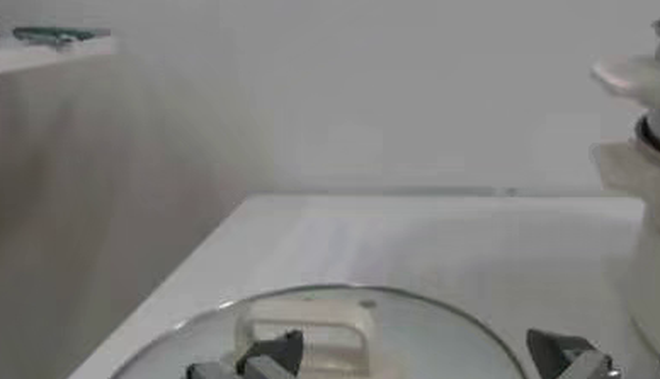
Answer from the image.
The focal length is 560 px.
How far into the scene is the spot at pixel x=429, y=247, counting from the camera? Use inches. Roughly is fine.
About 22 inches from the camera.
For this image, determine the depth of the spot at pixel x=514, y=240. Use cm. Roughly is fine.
Approximately 56 centimeters.
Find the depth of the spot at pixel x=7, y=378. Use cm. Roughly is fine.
Looks like 98 centimeters.
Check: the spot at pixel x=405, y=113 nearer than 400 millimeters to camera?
Nope
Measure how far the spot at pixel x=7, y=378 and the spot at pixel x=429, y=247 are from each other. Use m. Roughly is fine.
0.81 meters or so.
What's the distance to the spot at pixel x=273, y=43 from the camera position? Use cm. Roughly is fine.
About 69 centimeters from the camera.
